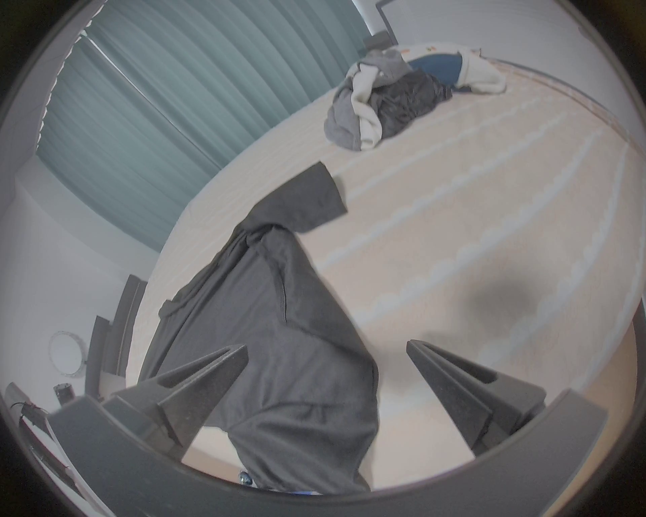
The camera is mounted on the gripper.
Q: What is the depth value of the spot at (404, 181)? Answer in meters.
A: It's 0.195 meters away.
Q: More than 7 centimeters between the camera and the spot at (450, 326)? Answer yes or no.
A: Yes
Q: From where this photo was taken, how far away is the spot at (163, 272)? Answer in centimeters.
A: It's roughly 62.4 centimeters from the lens.
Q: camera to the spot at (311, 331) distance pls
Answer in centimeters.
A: Depth: 15.5 centimeters.
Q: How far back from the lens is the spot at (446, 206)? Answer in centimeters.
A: About 15.1 centimeters.
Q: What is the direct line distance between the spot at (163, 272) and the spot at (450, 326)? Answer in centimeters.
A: My estimate is 97.4 centimeters.
